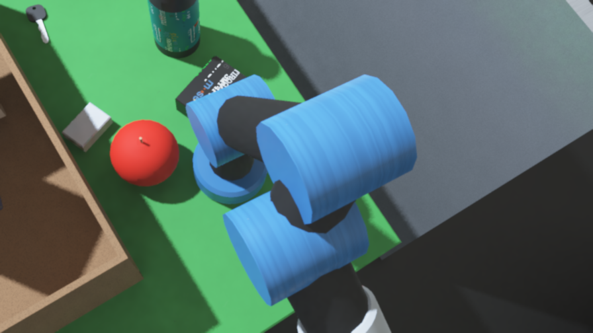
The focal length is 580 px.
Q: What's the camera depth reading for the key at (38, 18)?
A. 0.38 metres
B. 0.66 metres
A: B
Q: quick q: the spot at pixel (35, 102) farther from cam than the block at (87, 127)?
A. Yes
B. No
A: B
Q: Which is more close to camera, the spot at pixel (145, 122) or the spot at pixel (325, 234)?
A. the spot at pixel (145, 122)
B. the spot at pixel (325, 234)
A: B
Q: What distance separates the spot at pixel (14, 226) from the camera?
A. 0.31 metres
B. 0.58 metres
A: B
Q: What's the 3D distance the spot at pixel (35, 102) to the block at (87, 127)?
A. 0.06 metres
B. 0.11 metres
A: B
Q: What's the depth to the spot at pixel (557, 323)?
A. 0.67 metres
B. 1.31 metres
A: B
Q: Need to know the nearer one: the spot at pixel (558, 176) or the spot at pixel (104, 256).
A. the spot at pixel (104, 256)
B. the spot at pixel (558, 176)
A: A
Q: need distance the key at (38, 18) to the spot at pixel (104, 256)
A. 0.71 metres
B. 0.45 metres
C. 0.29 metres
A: C
